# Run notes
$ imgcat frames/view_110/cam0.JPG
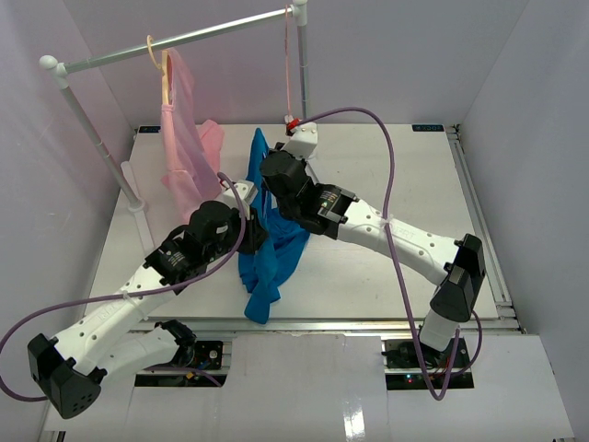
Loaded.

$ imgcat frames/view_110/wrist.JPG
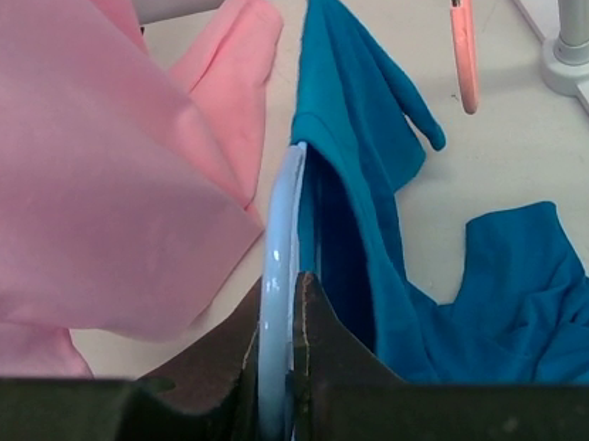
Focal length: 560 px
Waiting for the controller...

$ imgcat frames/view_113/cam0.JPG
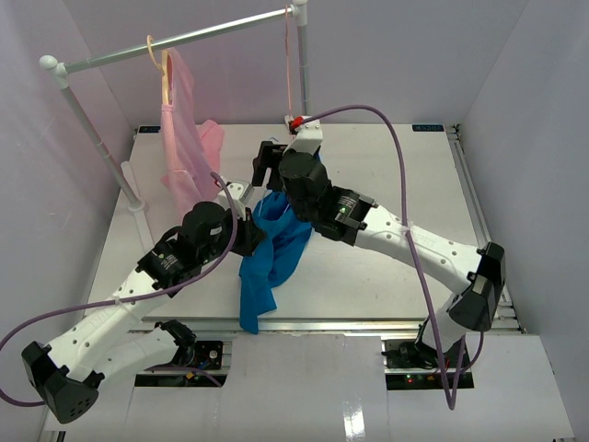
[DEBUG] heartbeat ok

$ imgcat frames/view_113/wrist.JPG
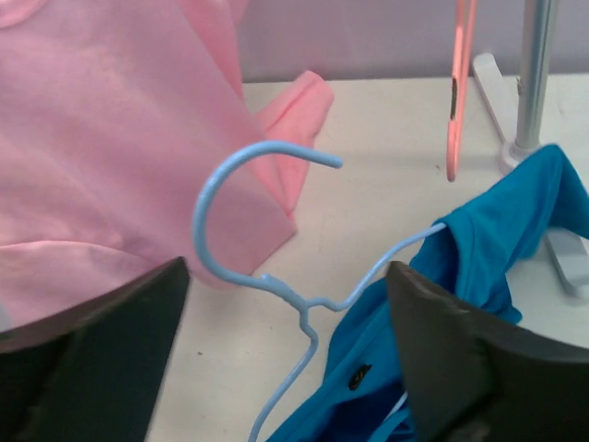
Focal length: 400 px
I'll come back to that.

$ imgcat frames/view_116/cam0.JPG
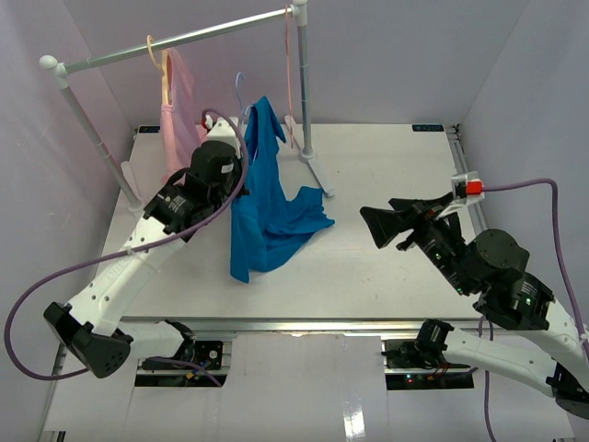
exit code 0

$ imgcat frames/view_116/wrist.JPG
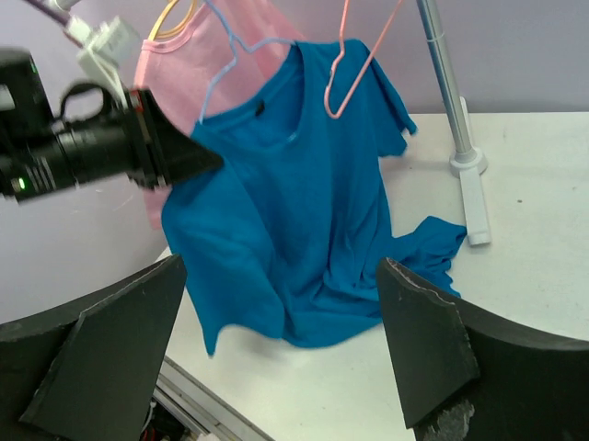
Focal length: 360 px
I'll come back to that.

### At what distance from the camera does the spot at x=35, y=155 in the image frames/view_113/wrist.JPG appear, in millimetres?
256

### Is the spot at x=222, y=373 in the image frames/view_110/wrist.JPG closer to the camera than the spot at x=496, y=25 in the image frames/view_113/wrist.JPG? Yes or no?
Yes

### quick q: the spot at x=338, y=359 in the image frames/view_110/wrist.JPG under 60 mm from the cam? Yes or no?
No

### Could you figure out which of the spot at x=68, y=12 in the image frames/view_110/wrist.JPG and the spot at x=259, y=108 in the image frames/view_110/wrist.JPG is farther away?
spot at x=259, y=108 in the image frames/view_110/wrist.JPG

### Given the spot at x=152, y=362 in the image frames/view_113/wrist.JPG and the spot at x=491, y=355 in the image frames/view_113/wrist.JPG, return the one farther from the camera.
spot at x=152, y=362 in the image frames/view_113/wrist.JPG

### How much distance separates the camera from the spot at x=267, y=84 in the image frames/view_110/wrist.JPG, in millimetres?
600

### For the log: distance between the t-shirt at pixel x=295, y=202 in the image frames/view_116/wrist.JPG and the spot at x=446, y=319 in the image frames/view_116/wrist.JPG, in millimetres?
424

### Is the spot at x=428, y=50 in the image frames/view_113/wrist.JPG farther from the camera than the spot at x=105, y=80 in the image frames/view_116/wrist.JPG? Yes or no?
Yes

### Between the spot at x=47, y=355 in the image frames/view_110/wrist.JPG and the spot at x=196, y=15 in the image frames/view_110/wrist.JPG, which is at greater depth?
spot at x=196, y=15 in the image frames/view_110/wrist.JPG

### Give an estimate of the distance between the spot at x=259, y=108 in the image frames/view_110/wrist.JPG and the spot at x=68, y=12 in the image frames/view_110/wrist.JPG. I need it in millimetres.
234

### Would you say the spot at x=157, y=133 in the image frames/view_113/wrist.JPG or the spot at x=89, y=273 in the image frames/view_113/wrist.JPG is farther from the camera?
spot at x=157, y=133 in the image frames/view_113/wrist.JPG

